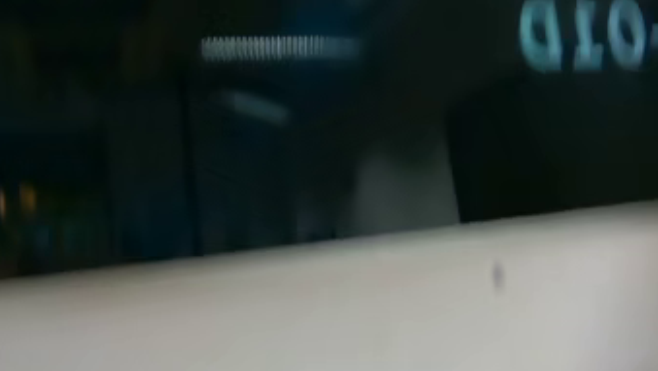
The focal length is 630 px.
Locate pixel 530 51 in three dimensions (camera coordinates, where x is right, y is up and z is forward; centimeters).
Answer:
(27.1, 18.0, 86.7)

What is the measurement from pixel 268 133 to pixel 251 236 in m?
0.120

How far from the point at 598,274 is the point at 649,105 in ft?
0.891

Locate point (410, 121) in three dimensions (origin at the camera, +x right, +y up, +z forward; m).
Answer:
(0.099, 0.078, 0.785)

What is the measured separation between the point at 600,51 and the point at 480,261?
14.58 inches

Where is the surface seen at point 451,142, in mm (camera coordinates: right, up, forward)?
(152, 53, 799)

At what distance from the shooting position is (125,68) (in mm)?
681

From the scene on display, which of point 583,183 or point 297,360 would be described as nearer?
point 297,360

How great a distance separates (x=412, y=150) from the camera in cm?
77.9

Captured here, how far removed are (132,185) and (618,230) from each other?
61.4cm

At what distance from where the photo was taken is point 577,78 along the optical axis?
2.902 feet

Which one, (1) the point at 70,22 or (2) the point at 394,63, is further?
(2) the point at 394,63

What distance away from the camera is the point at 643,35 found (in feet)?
3.080

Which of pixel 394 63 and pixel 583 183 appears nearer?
pixel 394 63

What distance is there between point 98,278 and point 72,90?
20.1cm

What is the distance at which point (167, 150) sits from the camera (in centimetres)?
68.0

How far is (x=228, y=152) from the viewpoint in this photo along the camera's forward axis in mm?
702

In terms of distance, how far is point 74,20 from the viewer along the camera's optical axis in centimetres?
67.1

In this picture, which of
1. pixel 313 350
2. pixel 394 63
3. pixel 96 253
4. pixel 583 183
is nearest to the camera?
pixel 96 253

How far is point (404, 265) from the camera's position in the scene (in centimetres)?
73.5

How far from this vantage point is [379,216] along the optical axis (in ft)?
2.456

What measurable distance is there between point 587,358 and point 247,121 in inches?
20.00

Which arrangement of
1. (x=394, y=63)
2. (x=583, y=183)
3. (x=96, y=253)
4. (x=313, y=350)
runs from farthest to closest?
(x=583, y=183), (x=394, y=63), (x=313, y=350), (x=96, y=253)
